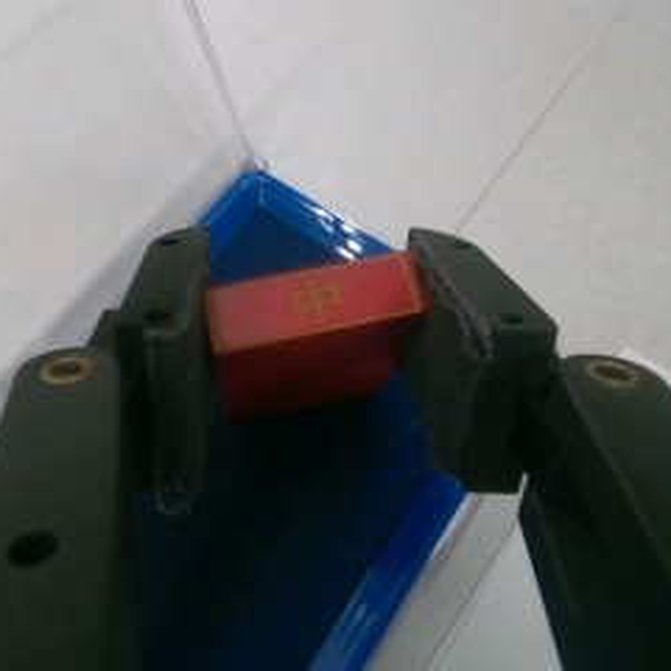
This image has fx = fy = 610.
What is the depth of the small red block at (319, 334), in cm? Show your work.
Real size ~ 3.5 cm
Endpoints: (212, 356), (421, 315)
Size in the image = sqrt((421 - 212)**2 + (356 - 315)**2) = 213 px
Depth = focal length * real size / size in the image = 610 * 3.5 / 213 = 10.0 cm
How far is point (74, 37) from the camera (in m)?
0.191
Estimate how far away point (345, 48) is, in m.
0.190
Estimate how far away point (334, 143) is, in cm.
17.5
